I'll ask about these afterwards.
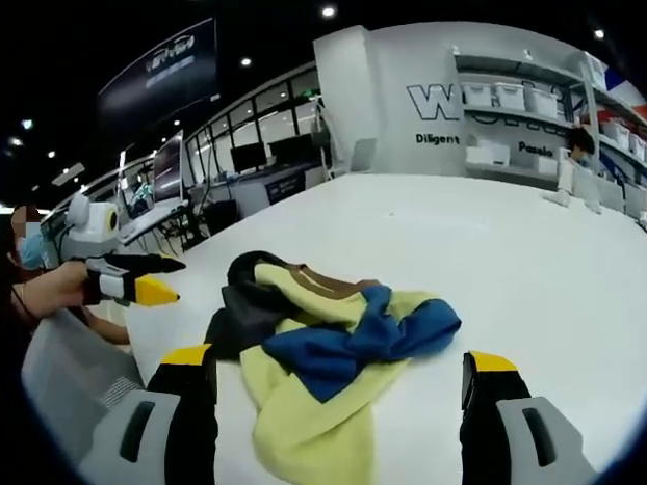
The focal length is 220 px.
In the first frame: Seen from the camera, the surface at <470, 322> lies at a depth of 194 millimetres.
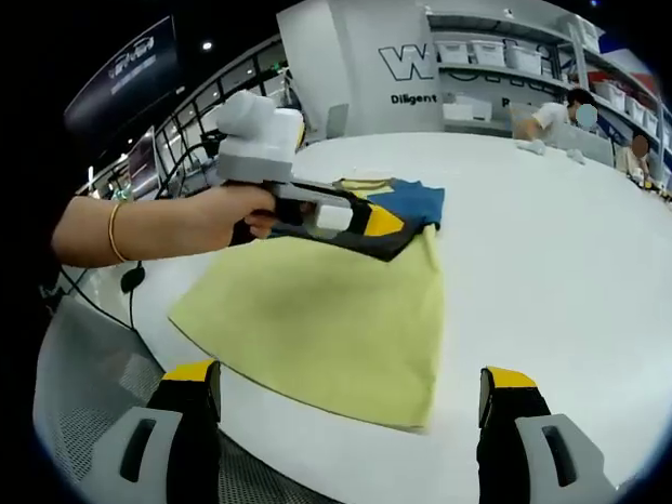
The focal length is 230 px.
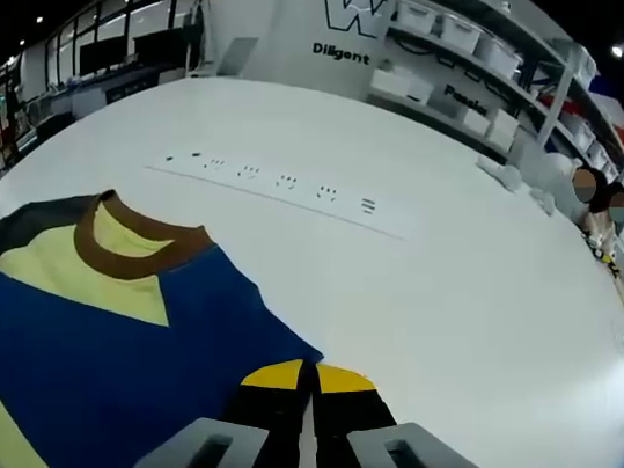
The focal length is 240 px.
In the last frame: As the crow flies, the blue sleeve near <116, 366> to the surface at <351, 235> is 195 millimetres.
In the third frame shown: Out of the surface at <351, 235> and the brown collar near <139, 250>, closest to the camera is the brown collar near <139, 250>.
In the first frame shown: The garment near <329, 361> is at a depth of 170 millimetres.
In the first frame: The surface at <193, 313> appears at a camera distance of 296 millimetres.
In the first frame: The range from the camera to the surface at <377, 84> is 2068 millimetres.
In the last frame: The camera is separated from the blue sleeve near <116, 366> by 82 millimetres.
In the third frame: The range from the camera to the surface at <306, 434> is 90 millimetres.
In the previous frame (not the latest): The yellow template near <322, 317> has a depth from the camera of 221 millimetres.
